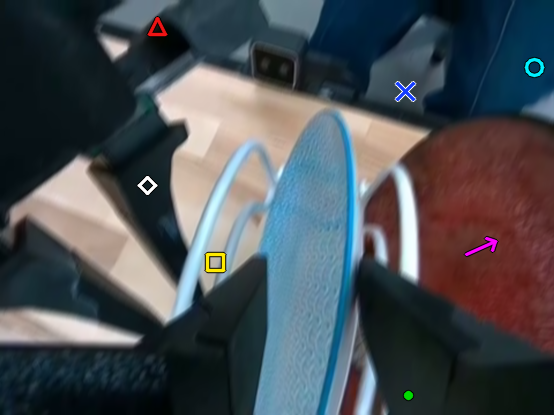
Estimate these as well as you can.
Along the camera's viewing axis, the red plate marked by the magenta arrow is six inches out.
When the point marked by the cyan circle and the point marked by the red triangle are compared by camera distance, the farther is the point marked by the cyan circle.
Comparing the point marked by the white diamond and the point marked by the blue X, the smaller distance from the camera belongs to the point marked by the white diamond.
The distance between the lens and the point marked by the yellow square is twelve inches.
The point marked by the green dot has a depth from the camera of three inches.
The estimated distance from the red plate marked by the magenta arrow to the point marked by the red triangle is six inches.
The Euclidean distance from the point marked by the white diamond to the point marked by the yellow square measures eight inches.
